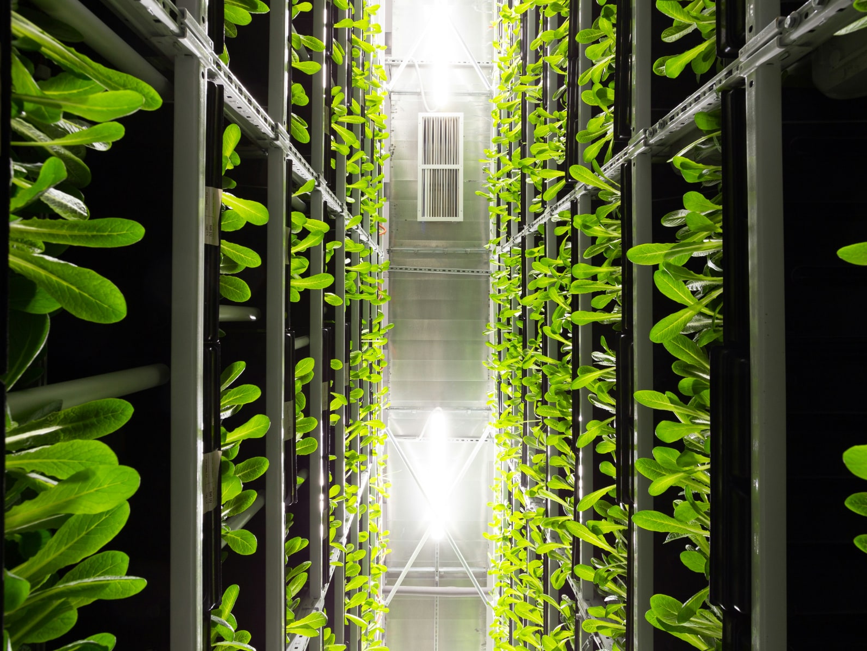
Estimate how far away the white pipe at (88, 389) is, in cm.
86.9
